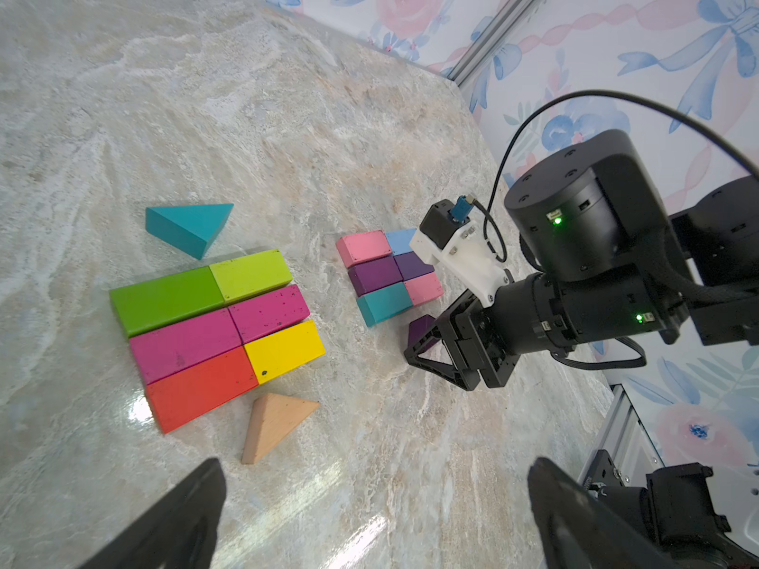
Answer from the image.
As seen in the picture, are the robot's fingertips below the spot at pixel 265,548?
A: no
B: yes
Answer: A
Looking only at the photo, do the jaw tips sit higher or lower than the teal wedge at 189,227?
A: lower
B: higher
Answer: A
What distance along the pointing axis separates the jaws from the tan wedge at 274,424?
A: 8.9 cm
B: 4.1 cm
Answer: A
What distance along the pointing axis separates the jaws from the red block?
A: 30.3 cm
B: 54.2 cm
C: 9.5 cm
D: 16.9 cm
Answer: C
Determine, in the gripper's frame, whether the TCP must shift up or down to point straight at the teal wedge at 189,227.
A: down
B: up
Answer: B
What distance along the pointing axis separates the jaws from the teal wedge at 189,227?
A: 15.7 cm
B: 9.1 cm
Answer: A
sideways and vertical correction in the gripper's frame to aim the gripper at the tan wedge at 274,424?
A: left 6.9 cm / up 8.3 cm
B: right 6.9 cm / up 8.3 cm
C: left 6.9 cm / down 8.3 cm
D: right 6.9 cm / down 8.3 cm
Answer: C
